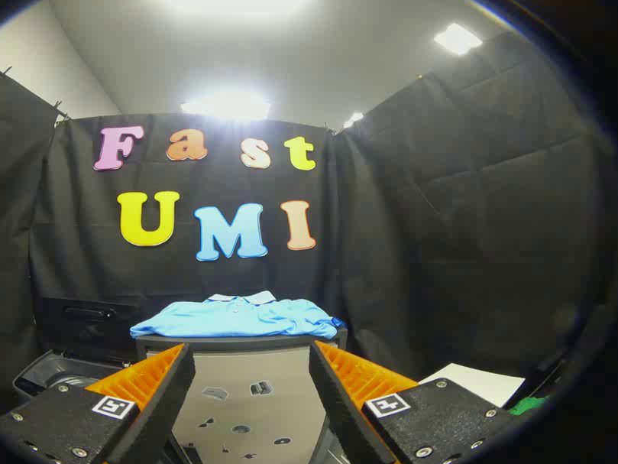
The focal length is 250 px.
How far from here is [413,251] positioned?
979 millimetres

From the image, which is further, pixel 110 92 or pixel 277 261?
pixel 110 92

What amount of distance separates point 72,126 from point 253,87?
2.17 m

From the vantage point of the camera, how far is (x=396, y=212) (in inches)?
42.50

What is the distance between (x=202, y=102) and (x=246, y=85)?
61.4 centimetres

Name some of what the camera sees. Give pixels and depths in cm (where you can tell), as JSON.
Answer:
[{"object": "grey cabinet", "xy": [250, 423], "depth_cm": 36.0}, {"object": "washing machine", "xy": [66, 374]}, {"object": "white sheet", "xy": [476, 385]}, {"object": "folded light-blue polo shirt", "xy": [236, 319], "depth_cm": 45.8}]

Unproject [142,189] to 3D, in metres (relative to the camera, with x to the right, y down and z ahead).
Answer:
(-0.823, -0.258, 1.043)

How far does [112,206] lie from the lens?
94.4 cm

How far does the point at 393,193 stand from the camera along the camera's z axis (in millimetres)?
1101

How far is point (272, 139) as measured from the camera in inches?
56.25

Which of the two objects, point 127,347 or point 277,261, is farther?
point 277,261

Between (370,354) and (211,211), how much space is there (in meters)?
1.10

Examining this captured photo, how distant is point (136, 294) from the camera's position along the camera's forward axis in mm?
921

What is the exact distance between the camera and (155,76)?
72.18 inches

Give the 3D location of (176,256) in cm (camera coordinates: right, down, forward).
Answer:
(-62.2, 13.1, 105.6)

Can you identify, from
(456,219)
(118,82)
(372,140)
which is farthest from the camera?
(118,82)

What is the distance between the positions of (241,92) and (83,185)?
238.7 centimetres

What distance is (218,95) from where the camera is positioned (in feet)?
8.20
